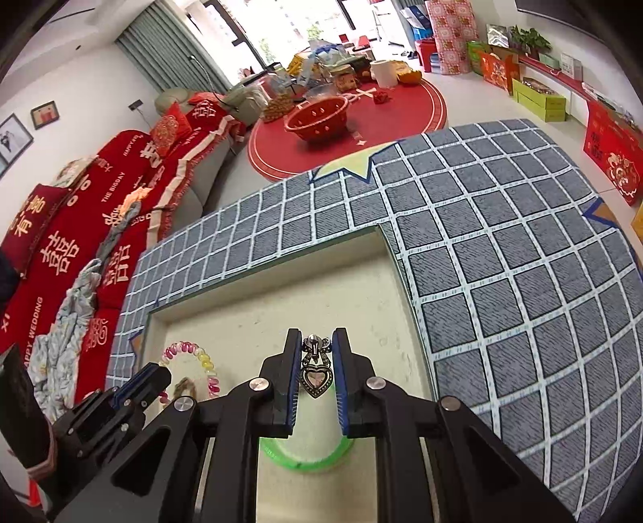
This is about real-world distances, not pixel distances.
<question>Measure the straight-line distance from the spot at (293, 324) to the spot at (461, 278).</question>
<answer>Roughly 13.9 centimetres.</answer>
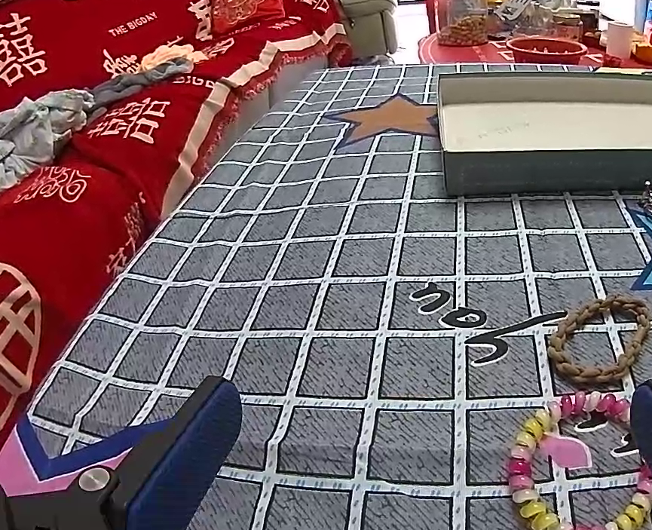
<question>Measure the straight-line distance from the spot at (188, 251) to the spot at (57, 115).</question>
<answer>Roughly 89.3 centimetres.</answer>
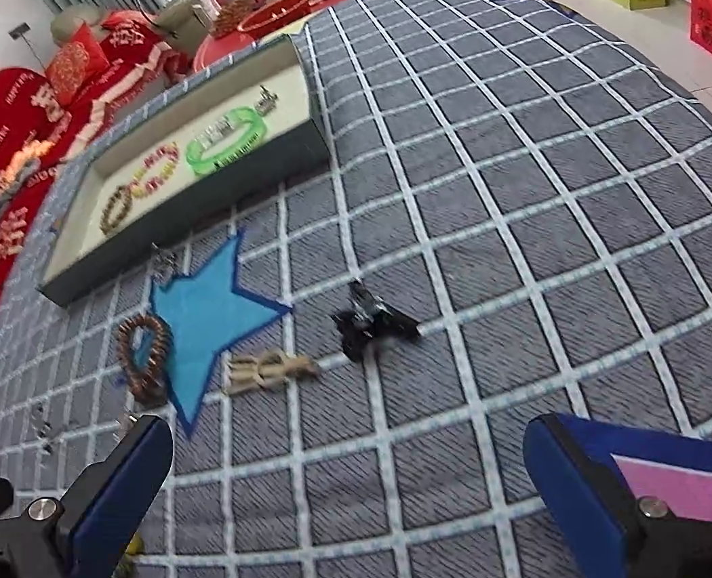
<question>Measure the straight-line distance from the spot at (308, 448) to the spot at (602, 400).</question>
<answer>Roughly 12.3 centimetres.</answer>
